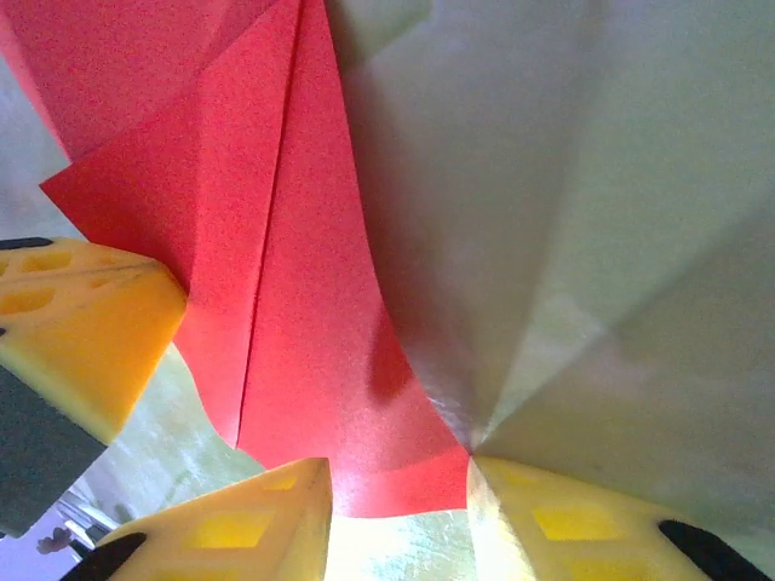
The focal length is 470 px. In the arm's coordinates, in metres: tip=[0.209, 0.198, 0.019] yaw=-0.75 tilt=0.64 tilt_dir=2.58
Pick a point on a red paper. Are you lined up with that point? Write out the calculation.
Red paper: at (233, 187)
Spot straight below the gripper: (420, 450)
Gap right in the picture: about -0.041 m
Gap up in the picture: about 0.050 m
Picture right, in the arm's axes = (cos(yaw), sin(yaw)) = (cos(-0.75), sin(-0.75)) = (0.732, -0.682)
Picture up, in the arm's axes = (-sin(yaw), cos(yaw)) = (0.682, 0.732)
Move = gap right * picture right + gap up * picture up = -0.041 * (0.732, -0.682) + 0.050 * (0.682, 0.732) = (0.004, 0.065) m
New position = tip + move = (0.209, 0.198) + (0.004, 0.065) = (0.213, 0.263) m
Length of the move = sqrt(0.004^2 + 0.065^2) = 0.065 m
Lined up (within 0.02 m)? 0.065 >= 0.02, so no
